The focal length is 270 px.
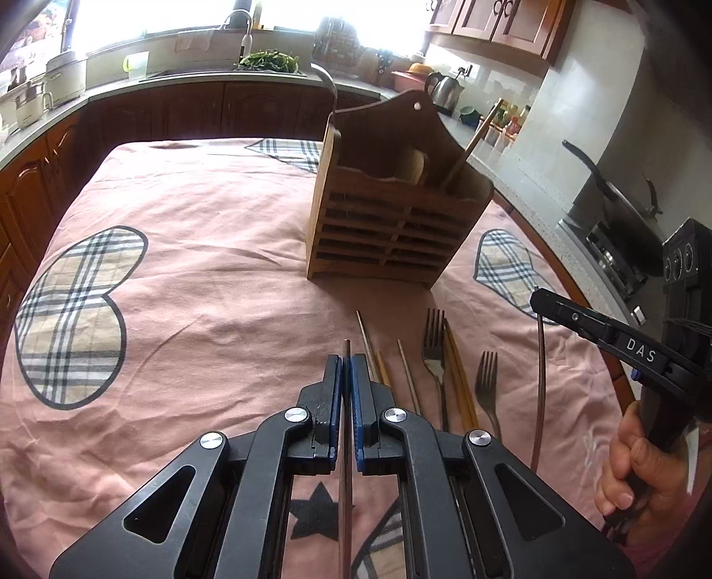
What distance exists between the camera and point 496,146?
34.74 inches

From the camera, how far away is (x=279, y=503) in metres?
0.045

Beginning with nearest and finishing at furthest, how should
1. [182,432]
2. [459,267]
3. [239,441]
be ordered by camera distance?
[239,441]
[182,432]
[459,267]

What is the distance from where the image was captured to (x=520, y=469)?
1.80 inches

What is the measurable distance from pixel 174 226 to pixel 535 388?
0.434 meters

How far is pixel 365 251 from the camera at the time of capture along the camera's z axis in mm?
244

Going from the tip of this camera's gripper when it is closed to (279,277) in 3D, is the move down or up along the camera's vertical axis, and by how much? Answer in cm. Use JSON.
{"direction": "up", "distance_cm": 4.8}

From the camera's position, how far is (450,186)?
0.244 metres

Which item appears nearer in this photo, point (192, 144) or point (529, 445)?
point (529, 445)

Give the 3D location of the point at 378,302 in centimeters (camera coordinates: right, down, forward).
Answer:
(3.5, 1.0, 26.2)

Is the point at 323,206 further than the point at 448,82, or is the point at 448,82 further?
the point at 448,82

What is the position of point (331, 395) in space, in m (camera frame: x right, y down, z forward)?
(-0.004, 0.034, 0.087)

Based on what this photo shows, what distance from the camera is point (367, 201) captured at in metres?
0.203

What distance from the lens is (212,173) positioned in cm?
33.8

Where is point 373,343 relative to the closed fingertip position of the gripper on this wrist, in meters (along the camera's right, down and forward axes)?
(0.026, 0.009, 0.100)

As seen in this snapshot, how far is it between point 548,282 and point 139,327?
55.8 centimetres

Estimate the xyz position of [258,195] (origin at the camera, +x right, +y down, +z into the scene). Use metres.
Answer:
(-0.107, -0.122, 0.323)

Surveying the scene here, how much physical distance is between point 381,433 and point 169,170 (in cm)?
43.4

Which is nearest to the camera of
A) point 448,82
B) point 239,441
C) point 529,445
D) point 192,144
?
point 239,441

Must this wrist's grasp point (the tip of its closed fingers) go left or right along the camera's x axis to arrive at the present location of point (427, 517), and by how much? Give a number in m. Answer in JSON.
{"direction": "right", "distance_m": 0.017}

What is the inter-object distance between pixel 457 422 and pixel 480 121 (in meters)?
1.206

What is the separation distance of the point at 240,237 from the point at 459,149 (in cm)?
24.1

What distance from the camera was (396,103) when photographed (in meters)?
0.195

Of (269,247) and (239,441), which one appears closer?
(239,441)

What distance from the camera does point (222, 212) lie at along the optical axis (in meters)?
0.289

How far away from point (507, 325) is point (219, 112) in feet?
4.226

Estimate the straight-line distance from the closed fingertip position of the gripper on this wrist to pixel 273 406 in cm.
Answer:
7.7
